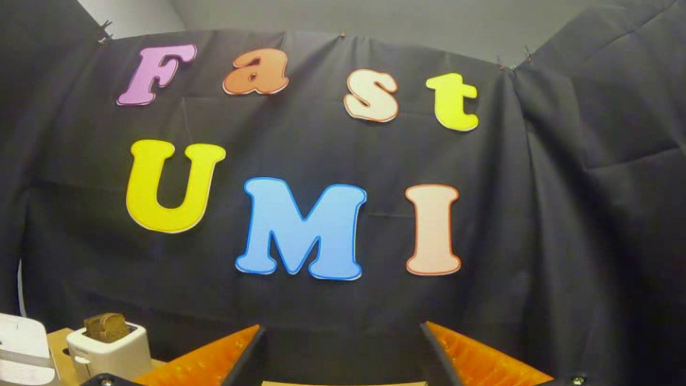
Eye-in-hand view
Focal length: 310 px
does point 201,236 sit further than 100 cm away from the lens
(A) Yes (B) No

(B) No

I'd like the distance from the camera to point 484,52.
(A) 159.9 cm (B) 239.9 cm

(A) 159.9 cm

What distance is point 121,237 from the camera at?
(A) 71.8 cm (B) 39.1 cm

(A) 71.8 cm

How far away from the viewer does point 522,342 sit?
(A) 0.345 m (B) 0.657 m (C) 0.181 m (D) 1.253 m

(B) 0.657 m

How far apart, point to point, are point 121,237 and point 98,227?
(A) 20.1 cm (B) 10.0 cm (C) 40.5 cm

(B) 10.0 cm

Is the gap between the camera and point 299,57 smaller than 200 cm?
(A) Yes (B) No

(A) Yes

